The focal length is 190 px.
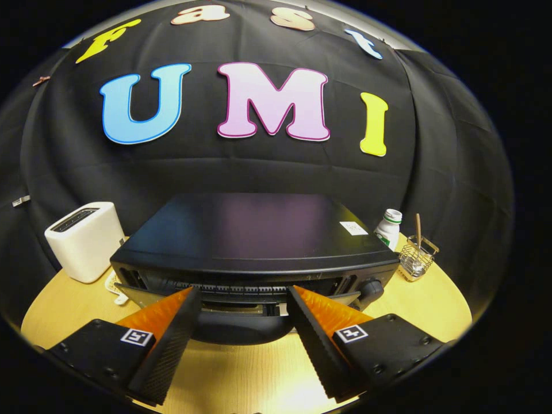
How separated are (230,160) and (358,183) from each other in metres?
0.496

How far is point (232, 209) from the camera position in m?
0.281

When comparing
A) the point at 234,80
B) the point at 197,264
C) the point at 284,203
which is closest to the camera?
the point at 197,264

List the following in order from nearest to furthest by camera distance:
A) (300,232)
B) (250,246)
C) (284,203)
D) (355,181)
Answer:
(250,246)
(300,232)
(284,203)
(355,181)

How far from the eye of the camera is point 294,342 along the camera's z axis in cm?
23.0

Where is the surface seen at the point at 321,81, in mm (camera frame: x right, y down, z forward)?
(184, -501, 508)

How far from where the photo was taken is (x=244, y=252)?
18.0cm

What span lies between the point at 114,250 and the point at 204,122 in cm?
48.4

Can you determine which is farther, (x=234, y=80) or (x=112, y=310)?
(x=234, y=80)

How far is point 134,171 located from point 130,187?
0.206 feet

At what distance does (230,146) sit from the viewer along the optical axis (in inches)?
20.48

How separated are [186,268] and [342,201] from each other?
66.9cm

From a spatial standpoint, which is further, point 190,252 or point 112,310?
point 112,310

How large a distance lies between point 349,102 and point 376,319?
752 millimetres

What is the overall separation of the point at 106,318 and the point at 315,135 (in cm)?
79.1

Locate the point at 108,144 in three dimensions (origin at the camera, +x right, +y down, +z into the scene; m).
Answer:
(-0.507, -0.240, 0.384)

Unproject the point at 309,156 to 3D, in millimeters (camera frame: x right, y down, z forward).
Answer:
(116, -191, 603)

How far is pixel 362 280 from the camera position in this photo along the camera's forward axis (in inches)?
7.16

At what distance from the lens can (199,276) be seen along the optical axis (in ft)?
0.479

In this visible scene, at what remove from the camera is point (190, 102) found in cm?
43.0

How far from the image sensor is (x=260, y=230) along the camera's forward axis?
0.735 ft

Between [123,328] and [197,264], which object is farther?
[197,264]

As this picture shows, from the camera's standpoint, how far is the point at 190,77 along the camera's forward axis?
15.50 inches
